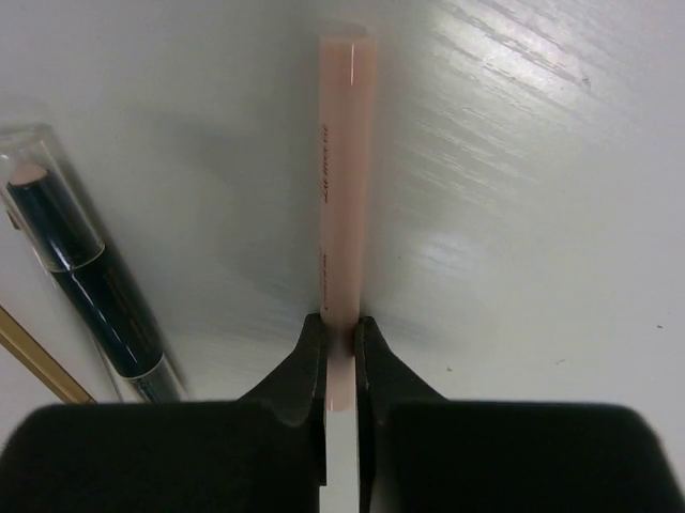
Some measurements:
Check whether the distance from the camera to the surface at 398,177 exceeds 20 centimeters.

No.

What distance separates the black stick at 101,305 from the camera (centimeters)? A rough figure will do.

13 centimeters.

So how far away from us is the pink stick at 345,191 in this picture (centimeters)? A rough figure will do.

11 centimeters.

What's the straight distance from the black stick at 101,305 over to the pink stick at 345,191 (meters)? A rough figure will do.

0.09 meters.

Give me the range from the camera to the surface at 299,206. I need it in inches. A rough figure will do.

5 inches.

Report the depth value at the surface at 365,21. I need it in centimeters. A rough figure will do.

9 centimeters.

